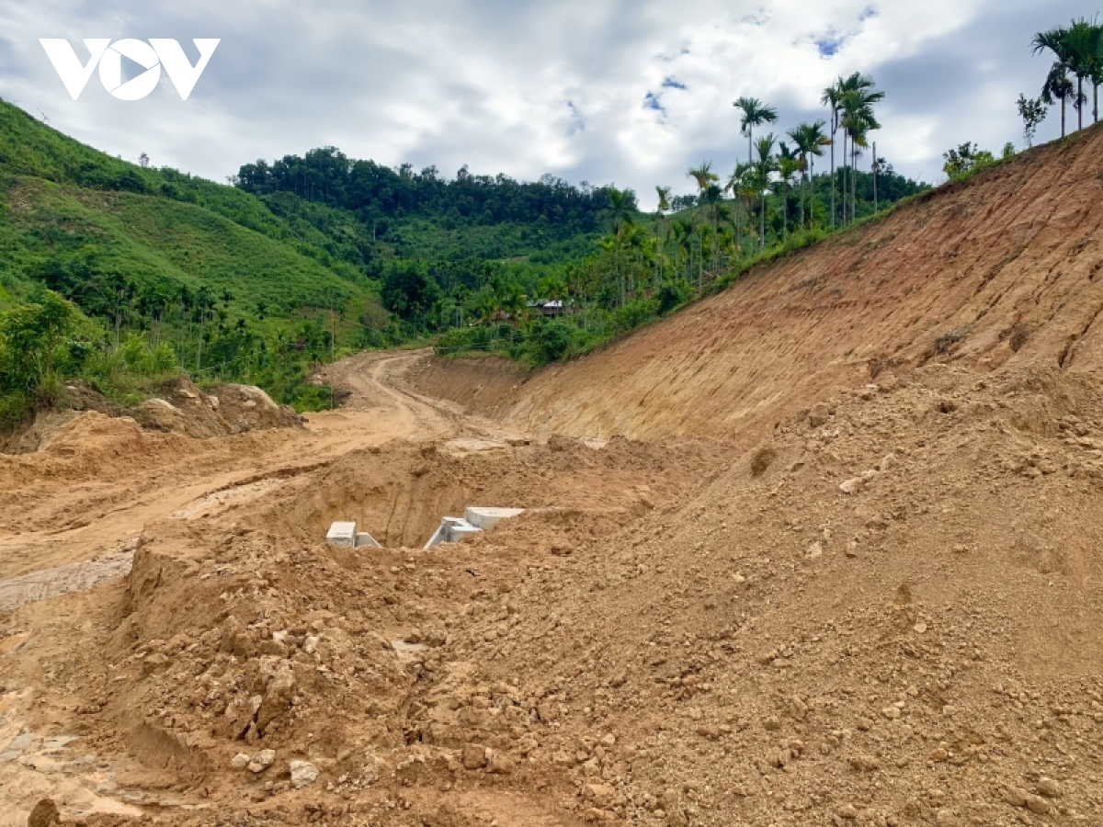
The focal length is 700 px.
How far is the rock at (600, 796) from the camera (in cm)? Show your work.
Edge pixels: (581, 793), (616, 793)
True span ~ 17.1 cm
Span in the image = 616 - 581 = 35 px
Distance from the camera = focal length * true span / span in the image = 700 * 17.1 / 35 = 342.0 cm
